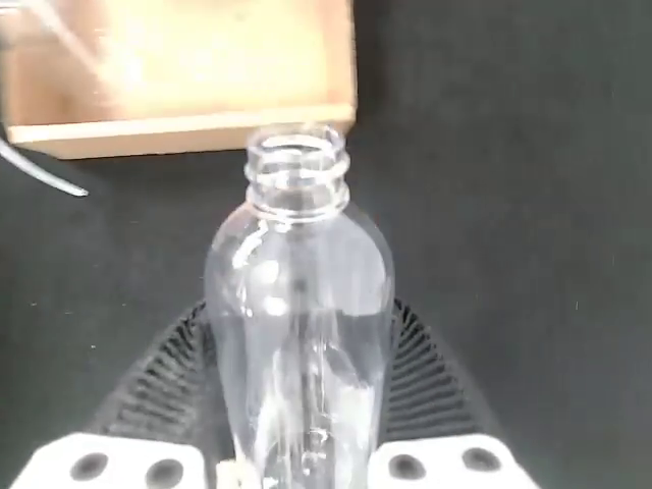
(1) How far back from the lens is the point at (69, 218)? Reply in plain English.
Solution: Roughly 25.1 cm from the viewpoint.
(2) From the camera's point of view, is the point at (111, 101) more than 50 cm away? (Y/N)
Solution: N
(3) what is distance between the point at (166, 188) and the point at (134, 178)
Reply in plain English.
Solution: I'd say 1.8 cm.
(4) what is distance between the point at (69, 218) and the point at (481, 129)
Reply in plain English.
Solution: roughly 23.5 cm
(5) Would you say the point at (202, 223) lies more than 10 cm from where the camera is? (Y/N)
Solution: Y
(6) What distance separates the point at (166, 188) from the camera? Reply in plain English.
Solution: It's about 25.3 cm away.
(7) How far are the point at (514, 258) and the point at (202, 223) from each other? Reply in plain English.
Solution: It comes to 18.3 cm.
